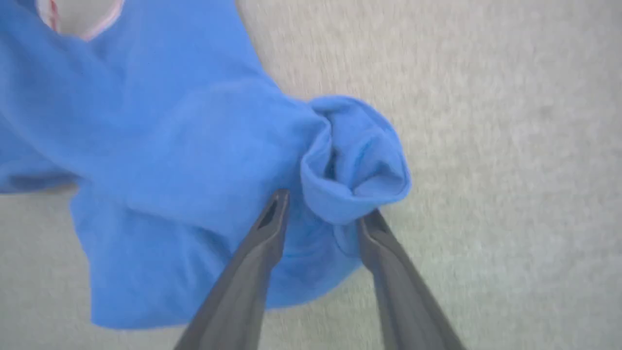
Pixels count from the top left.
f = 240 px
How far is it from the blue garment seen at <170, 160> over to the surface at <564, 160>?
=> 0.193 m.
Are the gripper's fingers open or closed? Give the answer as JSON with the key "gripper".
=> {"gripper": "open"}
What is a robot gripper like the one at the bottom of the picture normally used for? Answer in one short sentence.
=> It is used to grasp and move objects.
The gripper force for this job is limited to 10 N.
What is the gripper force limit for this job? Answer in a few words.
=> 10 N
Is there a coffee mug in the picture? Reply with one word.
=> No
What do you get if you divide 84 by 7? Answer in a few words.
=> It is 12
